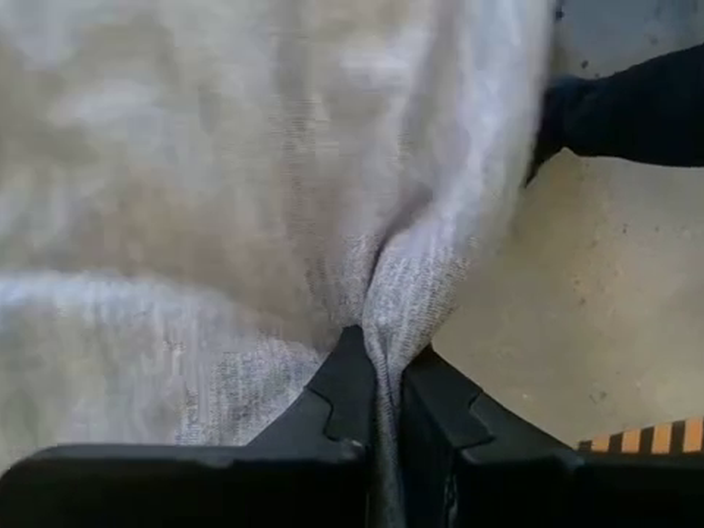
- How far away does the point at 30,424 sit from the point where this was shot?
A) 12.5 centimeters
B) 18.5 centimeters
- A)
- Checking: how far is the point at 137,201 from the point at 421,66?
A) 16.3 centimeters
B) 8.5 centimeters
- B)
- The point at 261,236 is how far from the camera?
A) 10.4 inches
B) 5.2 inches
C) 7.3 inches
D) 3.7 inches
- B)
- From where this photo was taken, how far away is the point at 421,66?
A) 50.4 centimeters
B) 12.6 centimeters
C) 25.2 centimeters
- B)
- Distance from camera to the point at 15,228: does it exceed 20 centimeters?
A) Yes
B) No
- B)
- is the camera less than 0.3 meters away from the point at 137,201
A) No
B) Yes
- B)
